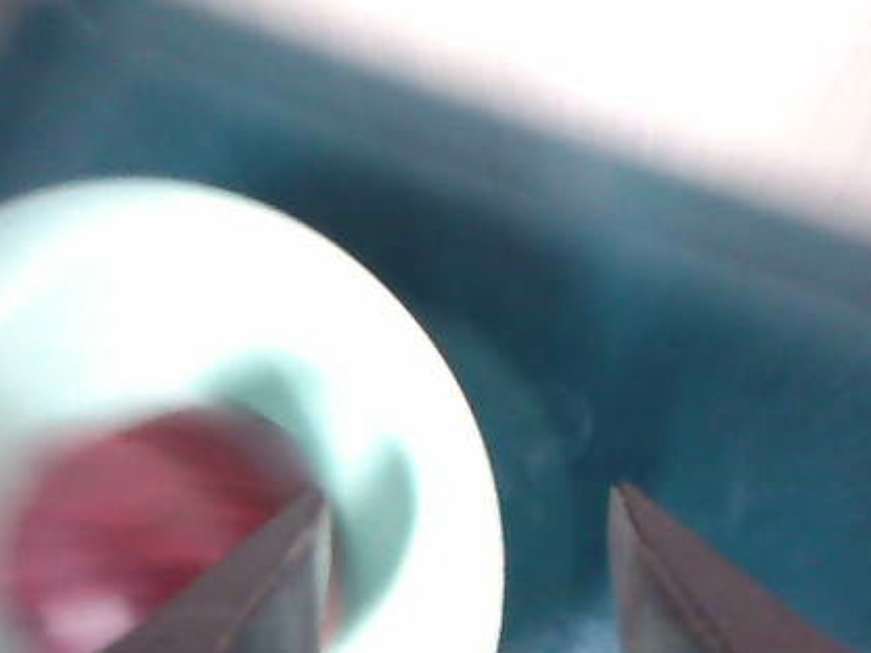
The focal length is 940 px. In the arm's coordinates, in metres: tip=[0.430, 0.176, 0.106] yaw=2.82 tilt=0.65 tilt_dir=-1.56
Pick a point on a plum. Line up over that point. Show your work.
Plum: pixel (124, 538)
Where the gripper would land: (554, 524)
Error right in the image ≈ -0.075 m
Error up in the image ≈ -0.004 m
Image right, in the arm's axes = (cos(yaw), sin(yaw)) = (cos(2.82), sin(2.82)) = (-0.949, 0.316)
Image up, in the arm's axes = (-sin(yaw), cos(yaw)) = (-0.316, -0.949)
Move = error right * image right + error up * image up = -0.075 * (-0.949, 0.316) + (-0.004) * (-0.316, -0.949) = (0.072, -0.020) m
New position = tip + move = (0.430, 0.176) + (0.072, -0.020) = (0.502, 0.156) m
Length of the move = sqrt(0.072^2 + (-0.020)^2) = 0.075 m
Lined up before the move (within 0.02 m)? 0.075 >= 0.02, so no
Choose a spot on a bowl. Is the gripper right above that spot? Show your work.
Bowl: pixel (426, 488)
Where the gripper would land: (554, 524)
Error right in the image ≈ -0.022 m
Error up in the image ≈ 0.006 m
Image right, in the arm's axes = (cos(yaw), sin(yaw)) = (cos(2.82), sin(2.82)) = (-0.949, 0.316)
Image up, in the arm's axes = (-sin(yaw), cos(yaw)) = (-0.316, -0.949)
Move = error right * image right + error up * image up = -0.022 * (-0.949, 0.316) + 0.006 * (-0.316, -0.949) = (0.019, -0.013) m
New position = tip + move = (0.430, 0.176) + (0.019, -0.013) = (0.449, 0.163) m
Length of the move = sqrt(0.019^2 + (-0.013)^2) = 0.023 m
Lined up (within 0.02 m)? 0.023 >= 0.02, so no
